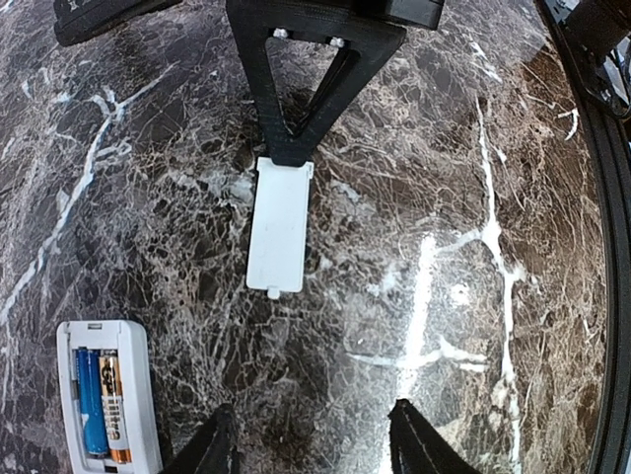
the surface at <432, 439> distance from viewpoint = 6.7 cm
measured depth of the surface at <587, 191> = 19.0 cm
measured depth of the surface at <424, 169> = 17.2 cm
